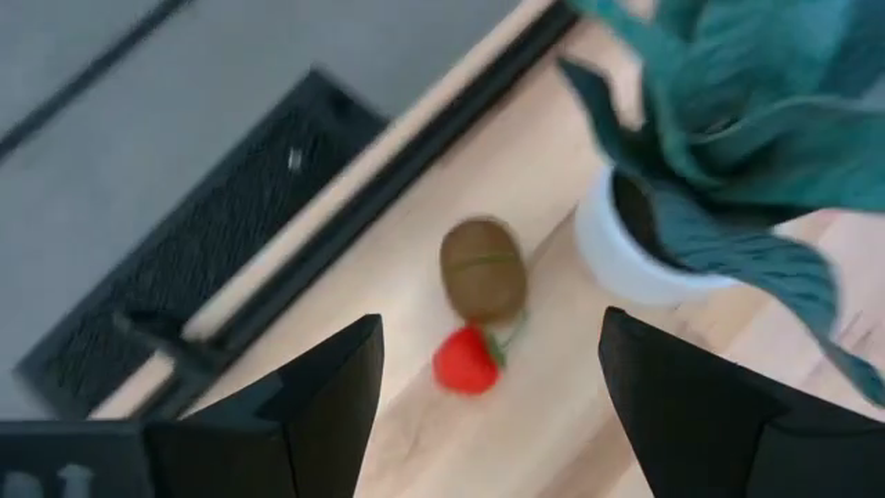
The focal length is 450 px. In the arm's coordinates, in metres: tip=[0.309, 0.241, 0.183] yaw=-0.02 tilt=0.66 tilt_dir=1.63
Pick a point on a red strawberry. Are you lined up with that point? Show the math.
Red strawberry: at (469, 363)
Where the gripper would land if it went straight down: (484, 369)
Error right in the picture ≈ -0.008 m
Error up in the picture ≈ 0.004 m
Picture right, in the arm's axes = (cos(yaw), sin(yaw)) = (cos(-0.02), sin(-0.02)) = (1.000, -0.020)
Picture up, in the arm's axes = (-sin(yaw), cos(yaw)) = (0.020, 1.000)
Move = error right × picture right + error up × picture up = -0.008 × (1.000, -0.020) + 0.004 × (0.020, 1.000) = (-0.008, 0.004) m
Goal = tip + move = (0.309, 0.241) + (-0.008, 0.004) = (0.301, 0.245) m
Distance to move = √((-0.008)² + 0.004²) = 0.009 m
Lined up (within 0.02 m)? 0.009 < 0.02, so yes
